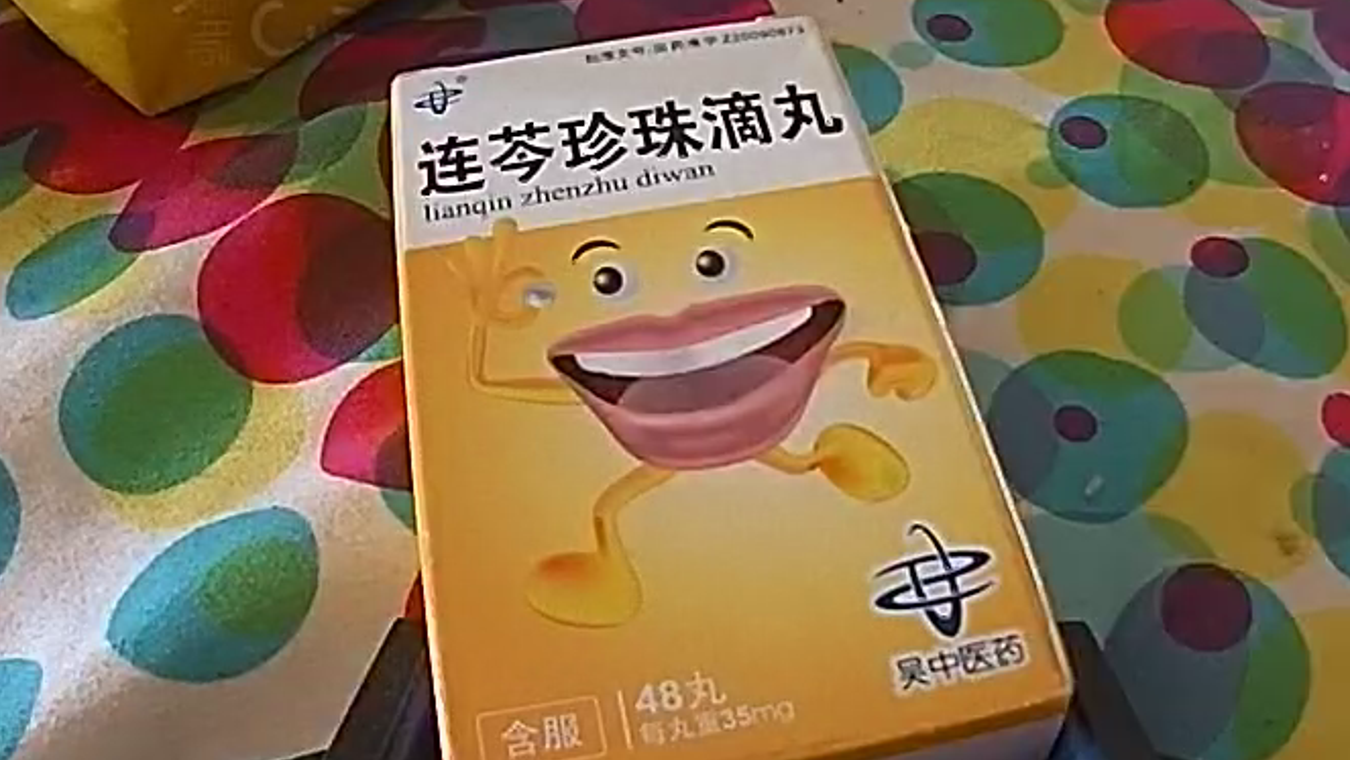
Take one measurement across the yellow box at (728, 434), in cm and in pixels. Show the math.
True size ~ 5.1 cm
Opposite edges: (417, 492), (967, 390)
Size in the image = sqrt((967 - 417)**2 + (492 - 390)**2) = 559 px
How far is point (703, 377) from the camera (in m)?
0.115
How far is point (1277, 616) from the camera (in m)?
0.131
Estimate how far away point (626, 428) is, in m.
0.112
